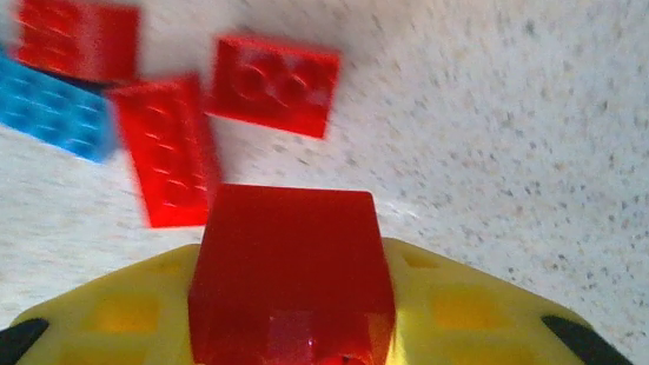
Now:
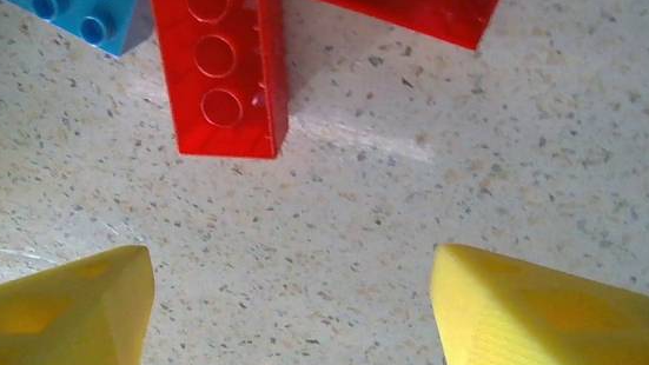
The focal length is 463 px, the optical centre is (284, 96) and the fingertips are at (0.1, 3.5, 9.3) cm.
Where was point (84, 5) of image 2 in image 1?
[74, 132]
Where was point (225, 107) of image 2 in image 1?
[176, 193]
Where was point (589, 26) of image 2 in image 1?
[410, 112]
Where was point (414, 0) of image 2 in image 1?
[282, 112]
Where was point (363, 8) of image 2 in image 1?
[253, 120]
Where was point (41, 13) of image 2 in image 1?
[47, 141]
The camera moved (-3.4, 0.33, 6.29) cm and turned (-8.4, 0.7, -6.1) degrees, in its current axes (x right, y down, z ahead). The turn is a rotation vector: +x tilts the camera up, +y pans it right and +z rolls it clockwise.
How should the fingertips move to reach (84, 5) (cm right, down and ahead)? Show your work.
In image 1: (74, 132)
Lens distortion: small
Without the rotation = (74, 132) rotated by (8.4, -0.7, 6.1) degrees = (67, 41)
Shift in y = 41 - 5 = 36 px
Pixels from centre = 41 - 96 = -55 px
Depth = (focal length · move down - pixels from centre · move ahead) / shift = (463 · 0.33 - (-55) · 6.29) / 36 = (152.79 - (-345.95)) / 36 = 498.74 / 36 = 13.9 cm
Right of the camera = (x - centre x) · depth / focal length = (84 - 284) · 13.9 / 463 = -6.0 cm
Down from the camera = (y - centre y) · depth / focal length = (5 - 96) · 13.9 / 463 = -2.7 cm
From the fingertips = (right, down, depth) - fingertips = (-6.0, -2.7, 13.9) - (0.1, 3.5, 9.3) = (-6.1, -6.2, 4.6) cm
Between the fingers? no
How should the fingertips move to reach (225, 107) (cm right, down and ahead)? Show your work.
In image 1: (176, 193)
Lens distortion: small
Without the rotation = (176, 193) rotated by (8.4, -0.7, 6.1) degrees = (166, 112)
Shift in x = 166 - 225 = -59 px
Pixels from centre = 166 - 284 = -118 px
Depth = (focal length · move right - pixels from centre · move ahead) / shift = (463 · (-3.4) - (-118) · 6.29) / (-59) = (-1574.2 - (-742.22)) / (-59) = -831.98 / (-59) = 14.1 cm
Right of the camera = (x - centre x) · depth / focal length = (225 - 284) · 14.1 / 463 = -1.8 cm
Down from the camera = (y - centre y) · depth / focal length = (107 - 96) · 14.1 / 463 = 0.3 cm
From the fingertips = (right, down, depth) - fingertips = (-1.8, 0.3, 14.1) - (0.1, 3.5, 9.3) = (-1.9, -3.2, 4.8) cm
Between the fingers? no
